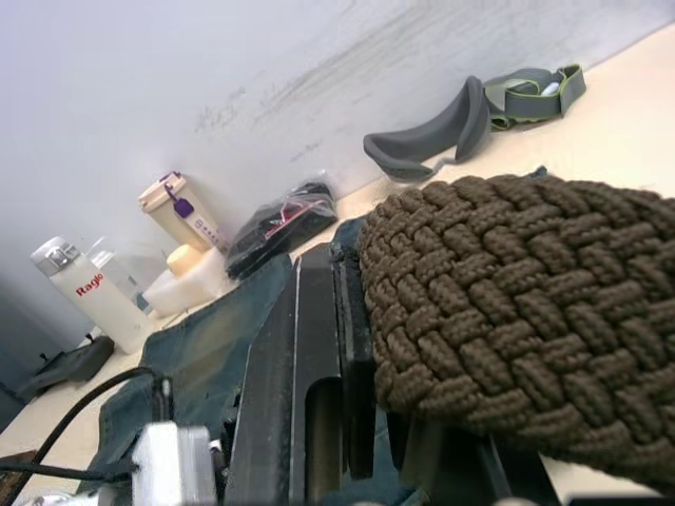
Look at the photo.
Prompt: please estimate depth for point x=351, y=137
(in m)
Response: Close to 0.689 meters.

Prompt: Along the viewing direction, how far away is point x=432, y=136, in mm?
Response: About 625 millimeters.

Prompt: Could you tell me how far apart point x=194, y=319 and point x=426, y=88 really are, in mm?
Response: Roughly 511 millimeters.

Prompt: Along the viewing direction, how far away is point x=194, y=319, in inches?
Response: The camera is 25.7 inches from point x=194, y=319.

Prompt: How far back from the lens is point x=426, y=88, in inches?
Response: Roughly 25.0 inches.

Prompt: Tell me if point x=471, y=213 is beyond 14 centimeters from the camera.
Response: No

